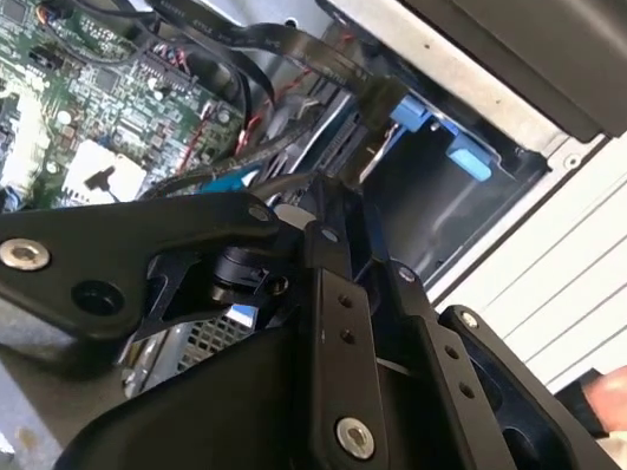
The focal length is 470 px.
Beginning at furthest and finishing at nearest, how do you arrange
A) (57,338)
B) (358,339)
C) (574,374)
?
(574,374), (358,339), (57,338)

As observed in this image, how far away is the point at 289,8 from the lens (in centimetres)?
19.2

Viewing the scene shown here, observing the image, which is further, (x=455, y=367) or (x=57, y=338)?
(x=455, y=367)

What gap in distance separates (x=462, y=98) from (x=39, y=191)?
31.1 cm

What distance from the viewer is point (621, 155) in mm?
312

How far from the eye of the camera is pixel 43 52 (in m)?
0.28

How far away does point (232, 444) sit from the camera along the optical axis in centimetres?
6.6

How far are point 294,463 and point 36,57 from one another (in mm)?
301

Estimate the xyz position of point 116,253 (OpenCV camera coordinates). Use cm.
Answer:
(-3.3, 0.3, 7.9)

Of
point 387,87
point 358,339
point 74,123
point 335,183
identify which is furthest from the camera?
point 74,123

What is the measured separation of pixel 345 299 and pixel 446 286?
95 mm

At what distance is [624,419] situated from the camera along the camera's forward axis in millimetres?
572

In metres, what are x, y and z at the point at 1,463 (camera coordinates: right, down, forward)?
(-0.227, 0.166, 0.344)

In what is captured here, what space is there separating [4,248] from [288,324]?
0.167 feet

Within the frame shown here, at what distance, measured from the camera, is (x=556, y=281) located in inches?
14.57

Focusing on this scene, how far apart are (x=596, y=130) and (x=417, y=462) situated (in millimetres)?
119

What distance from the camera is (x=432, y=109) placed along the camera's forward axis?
15.9cm

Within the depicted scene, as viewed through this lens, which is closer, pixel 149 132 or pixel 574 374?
pixel 149 132

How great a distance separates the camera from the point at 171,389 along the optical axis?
0.228 ft

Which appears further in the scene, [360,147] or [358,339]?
[360,147]

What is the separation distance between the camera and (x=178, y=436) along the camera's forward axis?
0.208 ft

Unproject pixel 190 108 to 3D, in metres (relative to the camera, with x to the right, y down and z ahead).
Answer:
(-0.078, -0.081, 0.298)
